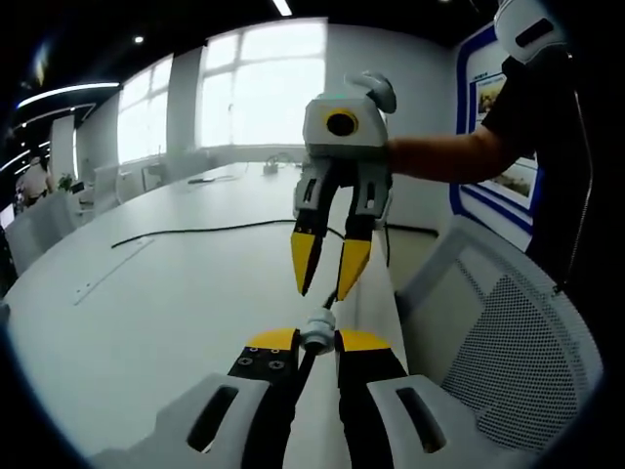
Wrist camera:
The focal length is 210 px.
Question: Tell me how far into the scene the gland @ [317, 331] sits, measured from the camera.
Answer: 10.9 cm.

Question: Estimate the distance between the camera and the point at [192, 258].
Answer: 37.1 cm.

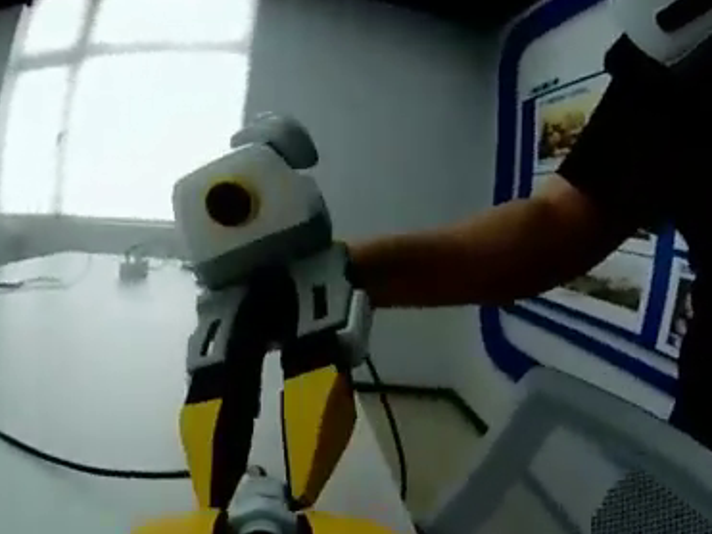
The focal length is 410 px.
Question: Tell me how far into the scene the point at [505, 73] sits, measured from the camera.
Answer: 221.0 cm.

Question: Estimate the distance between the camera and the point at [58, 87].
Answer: 198.7 cm.

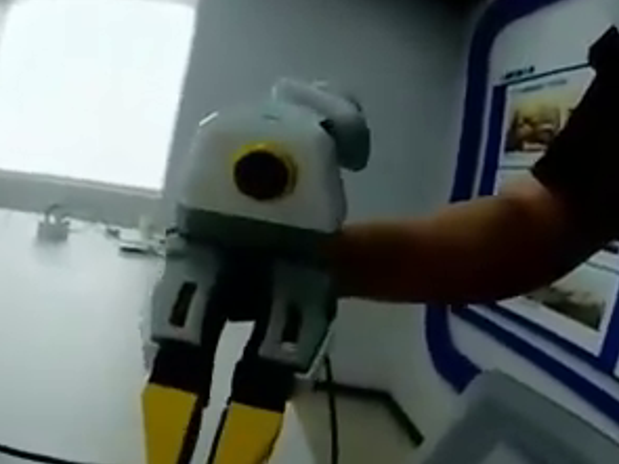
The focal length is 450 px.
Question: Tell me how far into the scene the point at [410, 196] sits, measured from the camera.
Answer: 247.8 cm.

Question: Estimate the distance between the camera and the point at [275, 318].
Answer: 18.8 cm.

